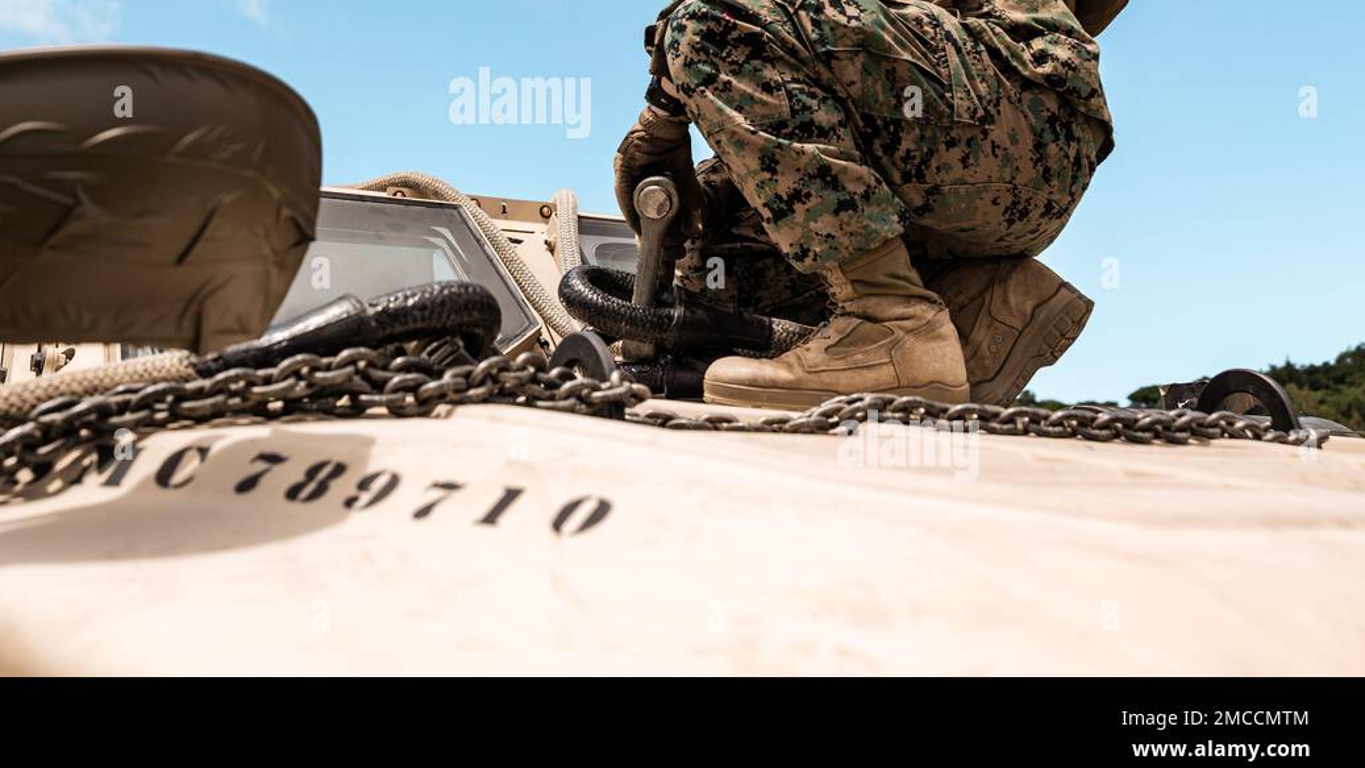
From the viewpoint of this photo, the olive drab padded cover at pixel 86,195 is 1.53 m away.
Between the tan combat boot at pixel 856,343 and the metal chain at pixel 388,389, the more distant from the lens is the tan combat boot.
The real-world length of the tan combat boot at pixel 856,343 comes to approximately 0.30 m.
